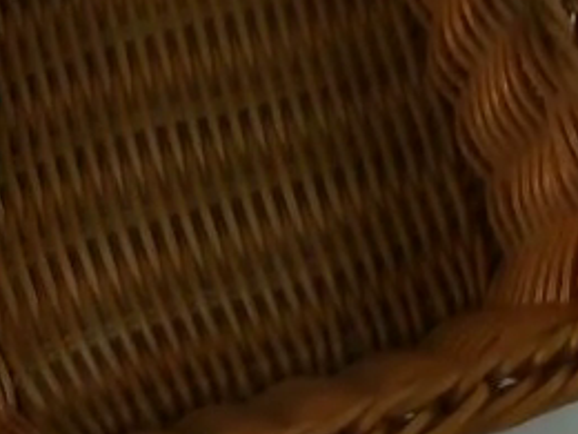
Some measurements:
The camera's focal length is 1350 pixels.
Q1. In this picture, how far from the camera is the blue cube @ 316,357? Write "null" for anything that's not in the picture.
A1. null

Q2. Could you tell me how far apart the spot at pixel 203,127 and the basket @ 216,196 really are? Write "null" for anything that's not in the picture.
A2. approx. 0.020 m

